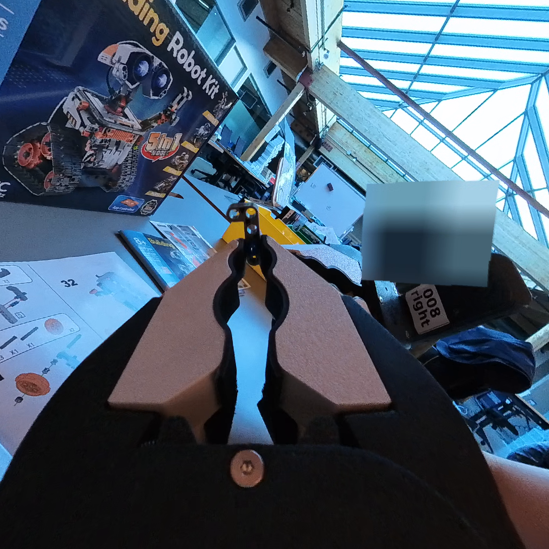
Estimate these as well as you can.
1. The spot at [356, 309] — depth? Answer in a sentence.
Seen from the camera, the spot at [356, 309] lies at a depth of 9.2 centimeters.
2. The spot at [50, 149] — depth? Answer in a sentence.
Seen from the camera, the spot at [50, 149] lies at a depth of 23.7 centimeters.
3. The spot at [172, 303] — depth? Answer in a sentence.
Seen from the camera, the spot at [172, 303] lies at a depth of 9.2 centimeters.
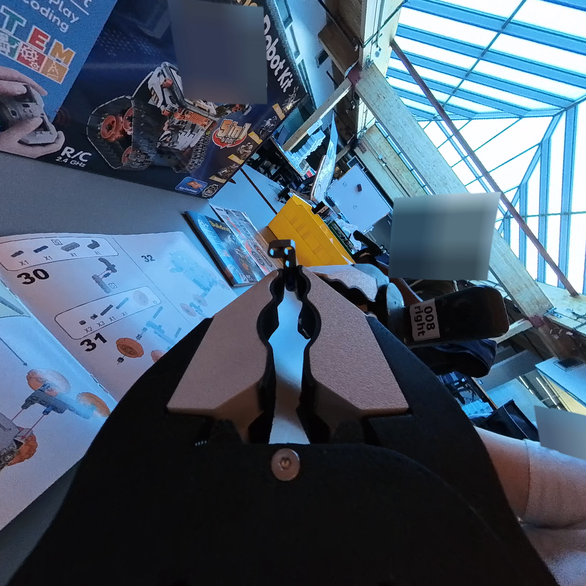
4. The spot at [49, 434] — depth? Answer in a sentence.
Seen from the camera, the spot at [49, 434] lies at a depth of 10.0 centimeters.
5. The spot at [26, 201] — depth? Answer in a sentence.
Seen from the camera, the spot at [26, 201] lies at a depth of 17.0 centimeters.
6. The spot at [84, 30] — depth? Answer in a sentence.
Seen from the camera, the spot at [84, 30] lies at a depth of 15.2 centimeters.
